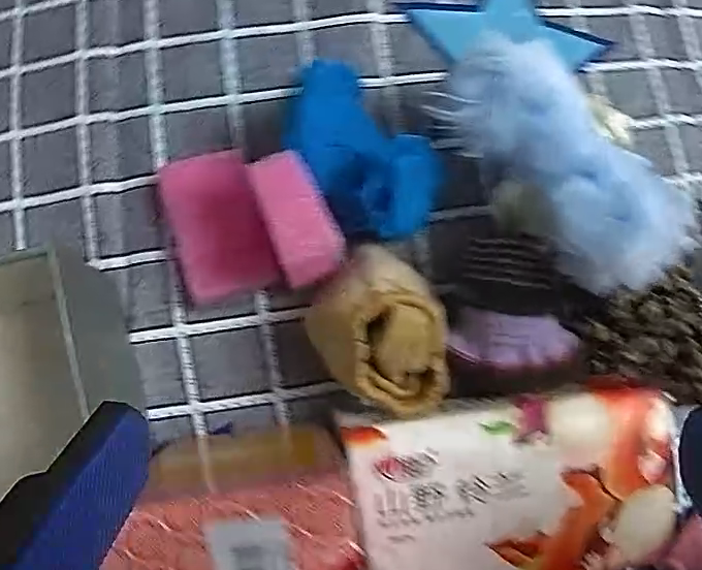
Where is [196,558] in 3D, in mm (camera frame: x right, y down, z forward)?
(-43, 75, 159)

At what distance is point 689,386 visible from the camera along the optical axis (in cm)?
30.5

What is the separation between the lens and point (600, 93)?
13.64 inches

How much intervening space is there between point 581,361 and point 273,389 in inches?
5.97

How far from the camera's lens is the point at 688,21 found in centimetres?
35.8

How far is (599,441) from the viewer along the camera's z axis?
0.849ft

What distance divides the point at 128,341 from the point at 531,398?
0.193 metres

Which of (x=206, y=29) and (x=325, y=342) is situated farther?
(x=206, y=29)

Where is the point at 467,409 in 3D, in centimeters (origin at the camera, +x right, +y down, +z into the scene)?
(4.9, 5.4, 26.6)

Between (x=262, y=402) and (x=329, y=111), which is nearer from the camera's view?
(x=329, y=111)

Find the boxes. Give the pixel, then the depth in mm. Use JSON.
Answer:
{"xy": [512, 495], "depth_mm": 253}

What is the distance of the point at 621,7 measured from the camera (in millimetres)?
353

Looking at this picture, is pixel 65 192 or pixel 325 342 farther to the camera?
pixel 65 192

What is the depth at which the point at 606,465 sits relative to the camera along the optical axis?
25.8 cm

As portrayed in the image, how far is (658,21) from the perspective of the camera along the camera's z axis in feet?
1.165

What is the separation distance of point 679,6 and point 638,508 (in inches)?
12.71

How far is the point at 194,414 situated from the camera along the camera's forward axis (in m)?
0.308

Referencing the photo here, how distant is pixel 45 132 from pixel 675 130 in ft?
1.219
